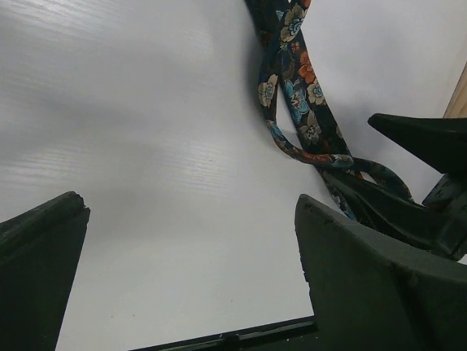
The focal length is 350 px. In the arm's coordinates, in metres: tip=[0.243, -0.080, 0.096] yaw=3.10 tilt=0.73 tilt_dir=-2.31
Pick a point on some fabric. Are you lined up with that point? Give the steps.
Fabric: at (287, 73)
Going straight down, the gripper lands at: (122, 143)
Offset right in the image ≈ 0.125 m
Offset up in the image ≈ 0.037 m
Image right, in the arm's axes = (cos(yaw), sin(yaw)) = (cos(3.10), sin(3.10)) = (-0.999, 0.042)
Image up, in the arm's axes = (-sin(yaw), cos(yaw)) = (-0.042, -0.999)
Move = offset right × image right + offset up × image up = 0.125 × (-0.999, 0.042) + 0.037 × (-0.042, -0.999) = (-0.126, -0.032) m
Goal = tip + move = (0.243, -0.080) + (-0.126, -0.032) = (0.117, -0.112) m
Length of the move = √((-0.126)² + (-0.032)²) = 0.130 m
Lined up (within 0.02 m)? 0.130 ≥ 0.02, so no
